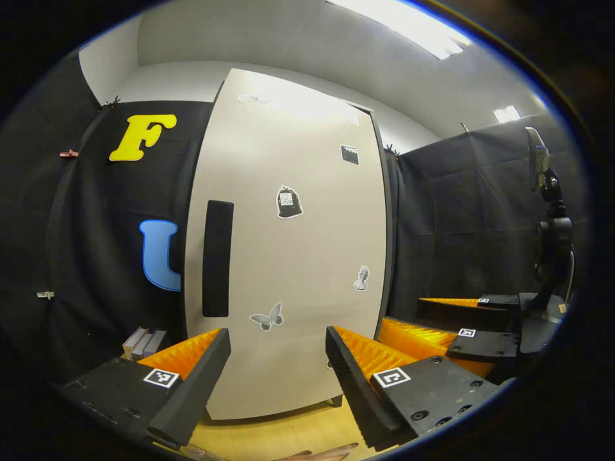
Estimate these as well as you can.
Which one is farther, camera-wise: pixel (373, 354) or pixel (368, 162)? pixel (368, 162)
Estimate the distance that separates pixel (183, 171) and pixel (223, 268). around 65.9 centimetres
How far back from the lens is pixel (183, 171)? around 70.0 centimetres
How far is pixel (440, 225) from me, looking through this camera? around 117.0 centimetres
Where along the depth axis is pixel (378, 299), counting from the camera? around 39.0 centimetres
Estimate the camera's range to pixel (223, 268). around 28.6 centimetres
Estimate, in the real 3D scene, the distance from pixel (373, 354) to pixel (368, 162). around 41.5 centimetres
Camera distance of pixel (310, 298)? around 33.5 centimetres
